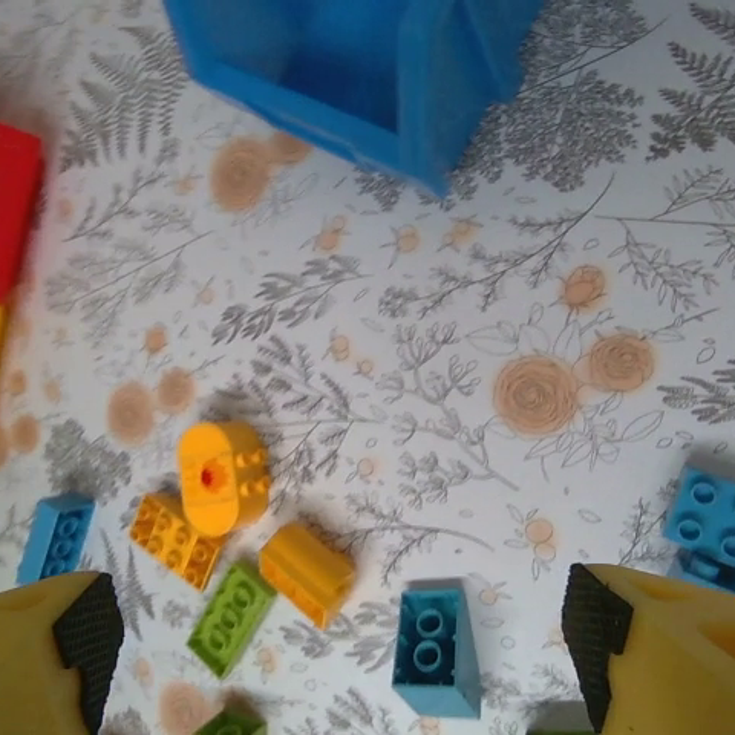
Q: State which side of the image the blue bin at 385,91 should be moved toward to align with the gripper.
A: left
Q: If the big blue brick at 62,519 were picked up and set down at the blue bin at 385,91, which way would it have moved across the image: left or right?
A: right
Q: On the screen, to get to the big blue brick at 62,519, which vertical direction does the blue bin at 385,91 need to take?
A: down
